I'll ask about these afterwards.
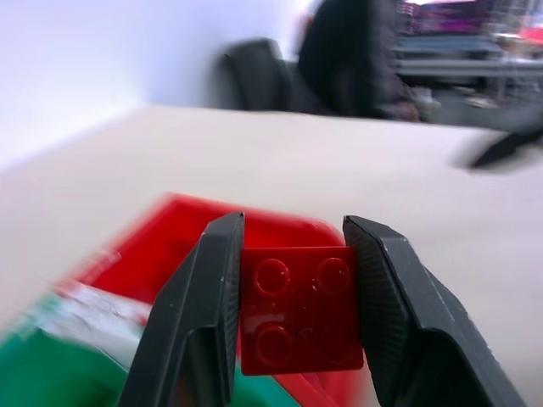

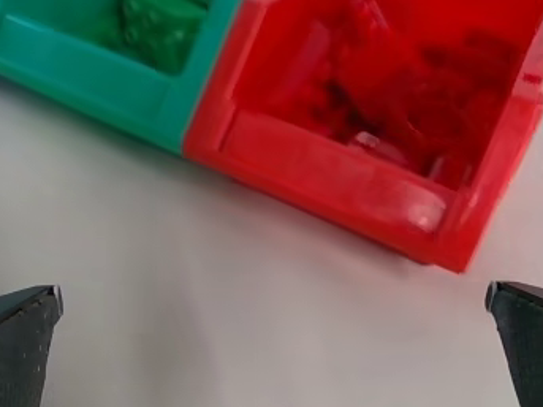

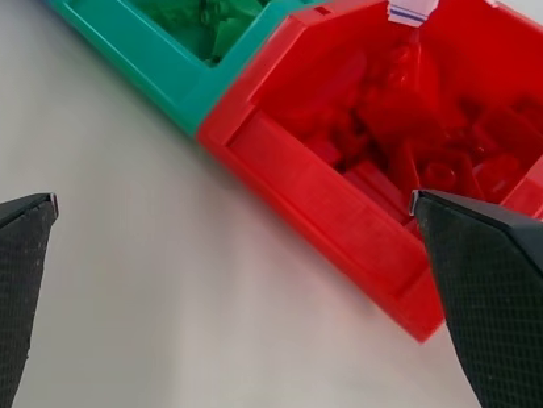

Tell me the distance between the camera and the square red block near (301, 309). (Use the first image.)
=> 8.5 centimeters.
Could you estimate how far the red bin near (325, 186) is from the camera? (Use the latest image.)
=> 21.4 centimeters.
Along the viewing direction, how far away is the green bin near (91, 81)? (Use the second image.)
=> 26.7 centimeters.
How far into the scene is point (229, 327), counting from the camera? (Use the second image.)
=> 22.3 centimeters.
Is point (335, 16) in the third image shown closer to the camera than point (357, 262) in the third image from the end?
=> No.
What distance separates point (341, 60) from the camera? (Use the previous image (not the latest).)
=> 28.8 centimeters.
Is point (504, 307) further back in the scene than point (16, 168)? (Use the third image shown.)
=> No.
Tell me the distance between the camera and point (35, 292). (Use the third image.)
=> 8.8 centimeters.
